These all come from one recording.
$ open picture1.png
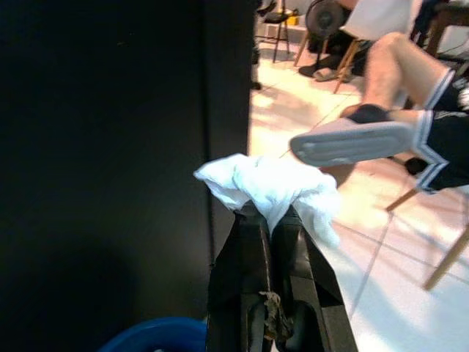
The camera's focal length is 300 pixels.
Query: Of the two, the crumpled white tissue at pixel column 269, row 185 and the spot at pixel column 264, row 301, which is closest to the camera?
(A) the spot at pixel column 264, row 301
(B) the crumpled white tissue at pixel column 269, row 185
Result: (A)
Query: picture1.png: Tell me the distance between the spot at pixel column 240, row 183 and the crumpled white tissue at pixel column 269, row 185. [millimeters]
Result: 10 millimetres
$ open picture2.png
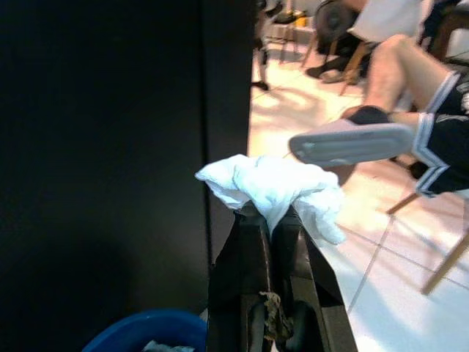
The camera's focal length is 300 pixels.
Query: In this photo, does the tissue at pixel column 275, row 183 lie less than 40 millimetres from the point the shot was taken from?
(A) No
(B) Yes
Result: (A)
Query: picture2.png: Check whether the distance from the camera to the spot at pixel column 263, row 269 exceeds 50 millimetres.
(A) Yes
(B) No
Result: (A)
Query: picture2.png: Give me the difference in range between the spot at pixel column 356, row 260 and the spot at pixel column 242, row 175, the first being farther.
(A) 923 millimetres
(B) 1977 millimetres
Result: (A)
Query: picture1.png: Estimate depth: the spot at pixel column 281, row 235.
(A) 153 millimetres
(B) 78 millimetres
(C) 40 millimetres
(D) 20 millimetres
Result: (B)
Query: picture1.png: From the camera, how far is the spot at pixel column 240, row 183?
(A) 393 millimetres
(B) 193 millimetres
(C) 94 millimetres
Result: (C)
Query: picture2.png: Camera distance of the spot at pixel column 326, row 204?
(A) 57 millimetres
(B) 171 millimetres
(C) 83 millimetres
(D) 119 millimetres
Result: (D)
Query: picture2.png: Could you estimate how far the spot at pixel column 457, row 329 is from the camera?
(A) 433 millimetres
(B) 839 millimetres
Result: (B)
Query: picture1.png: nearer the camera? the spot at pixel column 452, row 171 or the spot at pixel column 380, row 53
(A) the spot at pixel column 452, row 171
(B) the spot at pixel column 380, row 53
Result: (A)
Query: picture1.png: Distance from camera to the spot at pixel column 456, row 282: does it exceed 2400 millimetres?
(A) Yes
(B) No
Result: (B)
